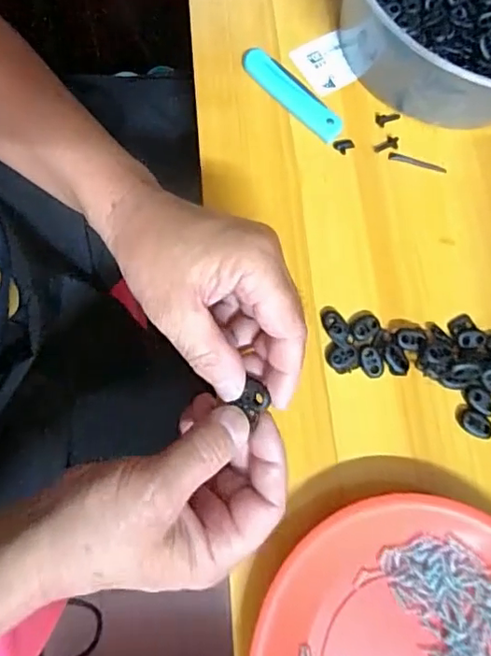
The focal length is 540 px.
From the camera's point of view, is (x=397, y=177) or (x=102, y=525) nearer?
(x=102, y=525)

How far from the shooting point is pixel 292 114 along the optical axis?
0.412 m

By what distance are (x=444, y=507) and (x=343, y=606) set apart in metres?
0.084

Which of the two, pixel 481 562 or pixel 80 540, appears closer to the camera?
pixel 80 540

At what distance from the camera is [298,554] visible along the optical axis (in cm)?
35.9

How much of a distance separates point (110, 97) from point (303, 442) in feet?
1.090

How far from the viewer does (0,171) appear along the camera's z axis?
40.9cm

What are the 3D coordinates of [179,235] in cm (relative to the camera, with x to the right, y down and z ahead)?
(-3.5, -5.0, 27.5)

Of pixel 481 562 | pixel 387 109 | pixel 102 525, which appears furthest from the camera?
pixel 387 109

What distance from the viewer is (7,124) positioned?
0.969 feet

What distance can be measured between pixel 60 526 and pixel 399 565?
212 mm

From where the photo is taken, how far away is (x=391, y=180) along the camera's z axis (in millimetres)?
423

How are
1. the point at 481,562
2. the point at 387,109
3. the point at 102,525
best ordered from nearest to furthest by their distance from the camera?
the point at 102,525, the point at 481,562, the point at 387,109

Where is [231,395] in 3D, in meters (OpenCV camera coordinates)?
(-0.009, 0.031, 0.304)

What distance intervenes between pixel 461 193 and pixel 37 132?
12.69 inches

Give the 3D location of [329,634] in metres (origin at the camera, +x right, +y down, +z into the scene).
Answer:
(0.044, 0.167, 0.380)

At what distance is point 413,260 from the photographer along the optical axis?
419mm

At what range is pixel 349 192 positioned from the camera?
42.0cm

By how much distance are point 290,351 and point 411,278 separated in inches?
6.59

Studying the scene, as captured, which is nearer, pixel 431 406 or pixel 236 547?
pixel 236 547

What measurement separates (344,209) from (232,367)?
0.185 m

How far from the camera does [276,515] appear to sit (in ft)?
1.015

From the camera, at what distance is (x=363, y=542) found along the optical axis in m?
0.375
